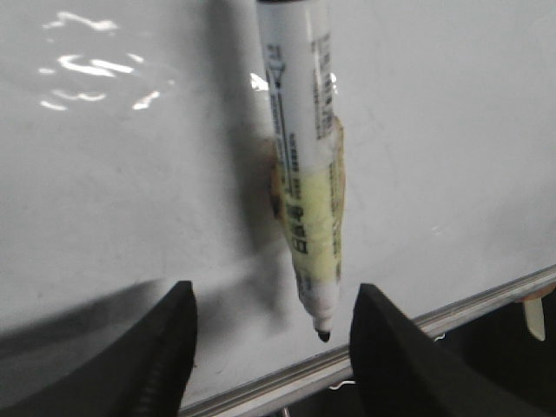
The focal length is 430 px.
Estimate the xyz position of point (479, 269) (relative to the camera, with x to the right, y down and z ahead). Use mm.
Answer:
(138, 54, 298)

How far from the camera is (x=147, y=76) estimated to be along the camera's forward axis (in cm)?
11.3

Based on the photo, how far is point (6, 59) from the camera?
9.4 cm

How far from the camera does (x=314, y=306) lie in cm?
14.5

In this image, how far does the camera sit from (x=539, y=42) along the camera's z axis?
21.9 cm

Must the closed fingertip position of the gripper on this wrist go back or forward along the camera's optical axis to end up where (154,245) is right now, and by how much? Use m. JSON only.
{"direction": "forward", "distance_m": 0.019}

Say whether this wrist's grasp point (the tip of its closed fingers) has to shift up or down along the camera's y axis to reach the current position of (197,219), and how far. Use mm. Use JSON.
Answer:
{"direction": "up", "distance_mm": 24}

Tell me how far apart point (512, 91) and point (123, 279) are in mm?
208

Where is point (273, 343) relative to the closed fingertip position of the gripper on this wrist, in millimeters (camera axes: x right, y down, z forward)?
(-2, 35, 75)

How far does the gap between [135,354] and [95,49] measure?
71mm

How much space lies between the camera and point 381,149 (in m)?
0.182

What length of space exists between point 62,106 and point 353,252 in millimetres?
139

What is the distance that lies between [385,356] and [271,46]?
72mm

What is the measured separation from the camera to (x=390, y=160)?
7.42 inches

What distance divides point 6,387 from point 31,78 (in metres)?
0.090

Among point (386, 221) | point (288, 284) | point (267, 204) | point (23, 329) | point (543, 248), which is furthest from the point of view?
point (543, 248)

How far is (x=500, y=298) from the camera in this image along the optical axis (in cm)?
33.2

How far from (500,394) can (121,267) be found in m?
0.105

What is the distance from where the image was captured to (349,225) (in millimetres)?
191

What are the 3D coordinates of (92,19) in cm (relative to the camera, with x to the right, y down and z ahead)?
(-4.3, -4.0, 10.1)

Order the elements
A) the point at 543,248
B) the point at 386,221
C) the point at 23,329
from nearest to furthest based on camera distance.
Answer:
the point at 23,329 < the point at 386,221 < the point at 543,248

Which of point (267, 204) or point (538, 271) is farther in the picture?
point (538, 271)

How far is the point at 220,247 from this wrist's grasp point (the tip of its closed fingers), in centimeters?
4.3

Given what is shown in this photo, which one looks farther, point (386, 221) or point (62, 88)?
point (386, 221)

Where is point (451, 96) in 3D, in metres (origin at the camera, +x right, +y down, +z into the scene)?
(0.078, -0.043, 0.195)

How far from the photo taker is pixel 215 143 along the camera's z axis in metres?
0.133

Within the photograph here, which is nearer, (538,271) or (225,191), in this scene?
(225,191)
